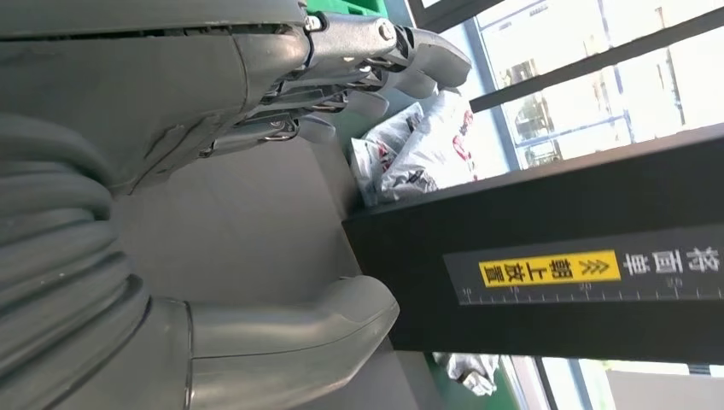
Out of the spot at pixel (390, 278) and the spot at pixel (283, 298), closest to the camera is the spot at pixel (283, 298).
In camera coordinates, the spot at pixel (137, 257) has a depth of 17.9 cm.
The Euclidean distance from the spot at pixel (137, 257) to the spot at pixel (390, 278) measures 20.3 cm.
